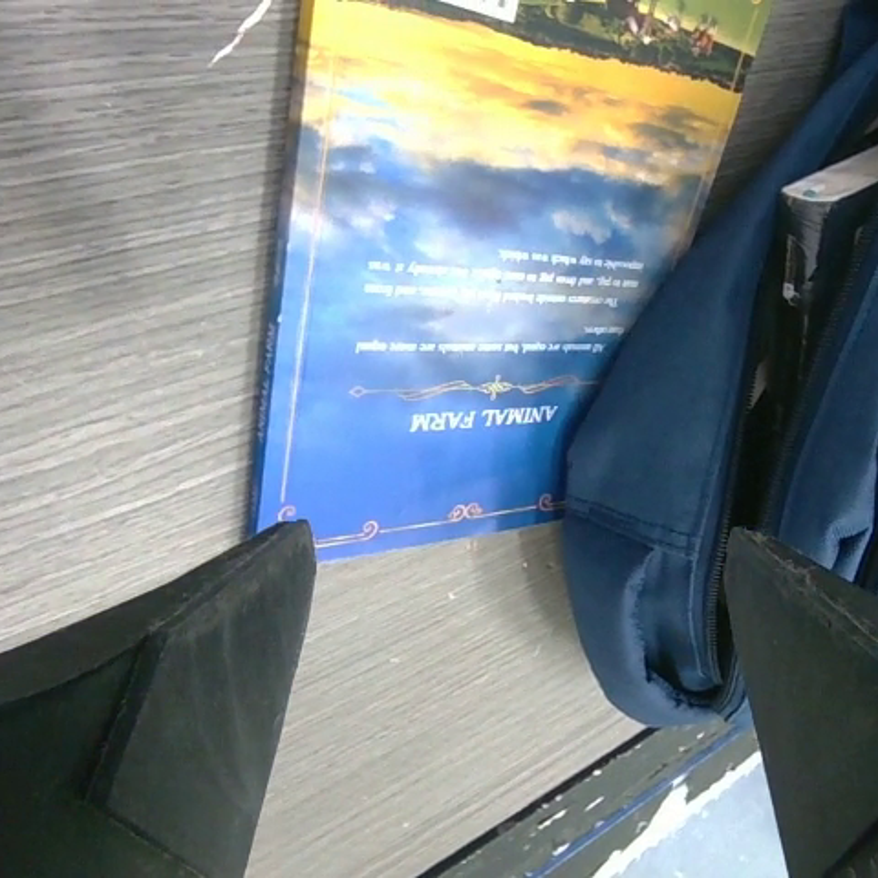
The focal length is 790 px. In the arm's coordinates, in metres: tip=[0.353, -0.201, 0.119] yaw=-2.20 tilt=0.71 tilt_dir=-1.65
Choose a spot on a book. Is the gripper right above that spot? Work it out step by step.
Book: at (516, 119)
Going straight down, the gripper lands at: (310, 365)
Gap right in the picture ≈ 0.064 m
Gap up in the picture ≈ 0.059 m
Picture right, in the arm's axes = (cos(yaw), sin(yaw)) = (cos(-2.20), sin(-2.20)) = (-0.589, -0.808)
Picture up, in the arm's axes = (-sin(yaw), cos(yaw)) = (0.808, -0.589)
Move = gap right × picture right + gap up × picture up = 0.064 × (-0.589, -0.808) + 0.059 × (0.808, -0.589) = (0.010, -0.086) m
Goal = tip + move = (0.353, -0.201) + (0.010, -0.086) = (0.363, -0.287) m
Distance to move = √(0.010² + (-0.086)²) = 0.087 m
Lined up (within 0.02 m)? 0.087 ≥ 0.02, so no
